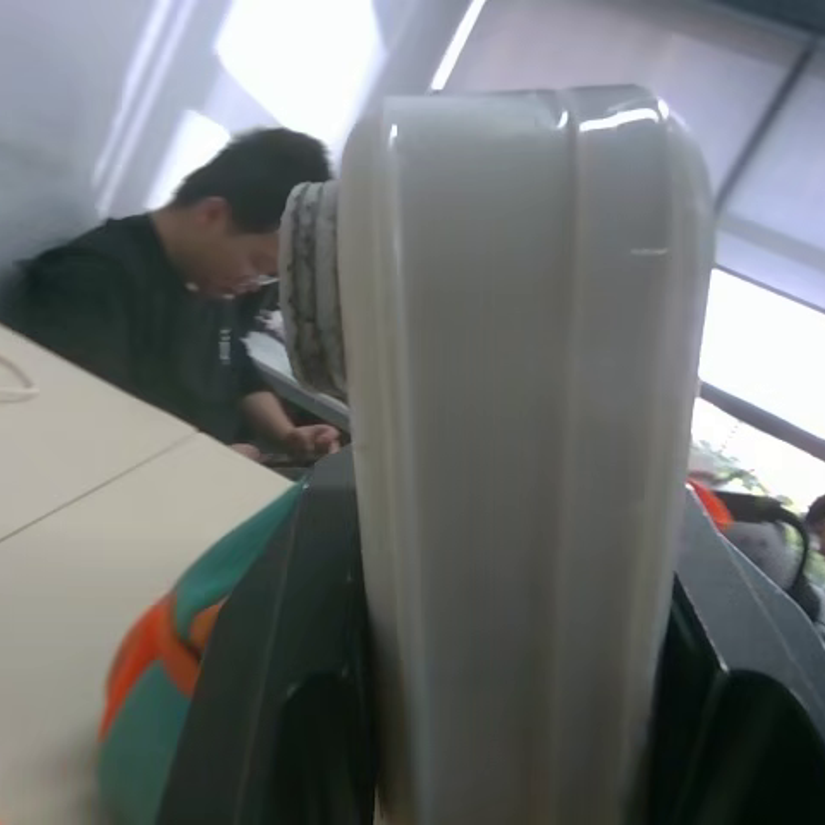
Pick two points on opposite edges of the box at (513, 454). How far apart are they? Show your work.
Actual size ≈ 2.8 cm
Edges: (354, 454), (686, 454)
Apparent size = 686 - 354 = 332 px
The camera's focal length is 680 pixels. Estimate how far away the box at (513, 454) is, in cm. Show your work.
Distance = focal length · actual size / apparent size = 680 · 2.8 / 332 = 5.7 cm
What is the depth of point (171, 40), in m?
0.973
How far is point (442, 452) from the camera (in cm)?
5.7
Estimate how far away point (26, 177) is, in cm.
87.8
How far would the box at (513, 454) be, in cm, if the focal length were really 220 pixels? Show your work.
Distance = focal length · actual size / apparent size = 220 · 2.8 / 332 = 1.9 cm
